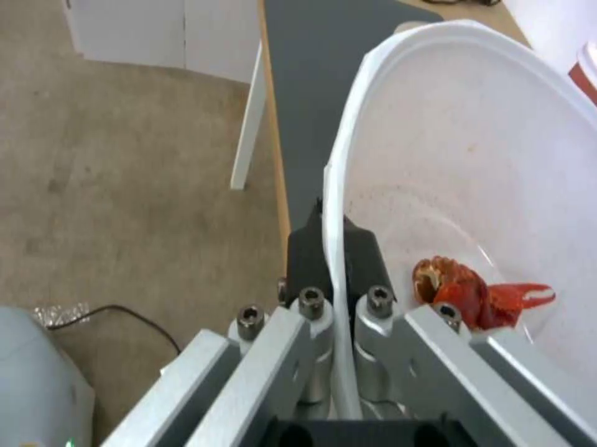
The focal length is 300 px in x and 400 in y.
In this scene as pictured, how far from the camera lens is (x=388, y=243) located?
0.197 metres

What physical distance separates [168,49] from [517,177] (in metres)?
1.438

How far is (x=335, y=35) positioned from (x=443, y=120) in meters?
0.346

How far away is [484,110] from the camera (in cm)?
18.5

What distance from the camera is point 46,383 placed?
596 mm

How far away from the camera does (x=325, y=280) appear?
10.1 centimetres

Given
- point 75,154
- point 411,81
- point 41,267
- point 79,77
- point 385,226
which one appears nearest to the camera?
point 411,81

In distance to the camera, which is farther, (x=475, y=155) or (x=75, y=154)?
(x=75, y=154)

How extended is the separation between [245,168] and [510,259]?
3.151 feet

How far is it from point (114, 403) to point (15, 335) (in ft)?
0.993

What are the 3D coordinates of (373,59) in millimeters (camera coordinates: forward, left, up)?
(137, -34, 57)

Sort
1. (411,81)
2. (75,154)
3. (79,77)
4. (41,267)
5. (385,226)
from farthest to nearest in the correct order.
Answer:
(79,77) → (75,154) → (41,267) → (385,226) → (411,81)

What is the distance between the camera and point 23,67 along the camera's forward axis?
1.156 m

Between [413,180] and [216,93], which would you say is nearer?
[413,180]

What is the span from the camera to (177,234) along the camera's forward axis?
1.051 metres

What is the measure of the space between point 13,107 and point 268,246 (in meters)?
0.995

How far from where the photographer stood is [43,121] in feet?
3.578

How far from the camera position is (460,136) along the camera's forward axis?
19.5 cm

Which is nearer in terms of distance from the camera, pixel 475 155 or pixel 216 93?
pixel 475 155

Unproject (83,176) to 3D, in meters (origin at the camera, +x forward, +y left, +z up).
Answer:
(1.054, 0.764, 0.128)

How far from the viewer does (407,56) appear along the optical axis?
0.156 metres

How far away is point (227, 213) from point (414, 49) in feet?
3.339

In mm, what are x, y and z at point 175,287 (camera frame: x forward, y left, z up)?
(976, 404, -155)
